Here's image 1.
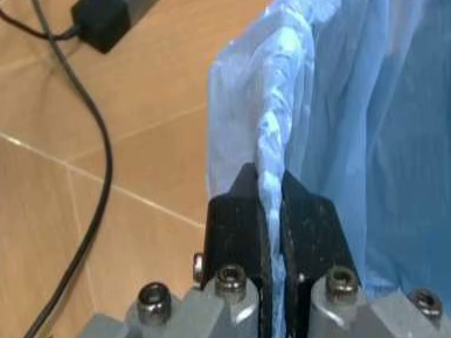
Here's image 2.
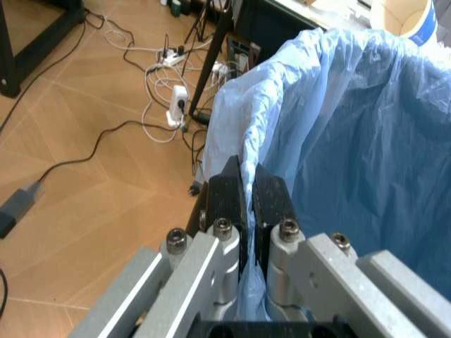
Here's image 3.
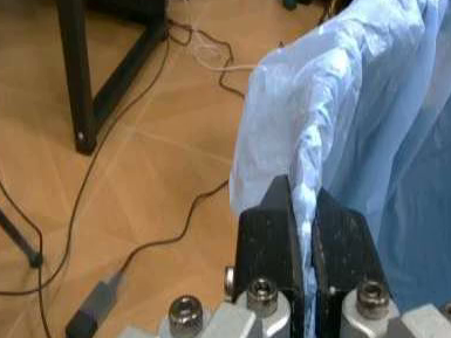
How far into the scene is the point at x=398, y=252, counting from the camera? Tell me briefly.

That's 20.8 cm.

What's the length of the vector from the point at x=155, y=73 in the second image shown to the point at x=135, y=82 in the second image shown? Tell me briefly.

My estimate is 18.1 cm.

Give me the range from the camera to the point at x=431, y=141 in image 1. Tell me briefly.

Its depth is about 18.9 cm.

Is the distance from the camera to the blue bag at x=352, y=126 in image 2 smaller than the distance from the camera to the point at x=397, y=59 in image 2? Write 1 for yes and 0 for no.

0

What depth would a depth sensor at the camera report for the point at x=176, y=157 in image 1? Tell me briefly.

It's about 40.7 cm away.

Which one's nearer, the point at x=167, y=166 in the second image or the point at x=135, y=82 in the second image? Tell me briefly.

The point at x=167, y=166 in the second image, by the look of it.

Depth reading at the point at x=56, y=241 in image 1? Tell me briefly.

36.0 cm or so.

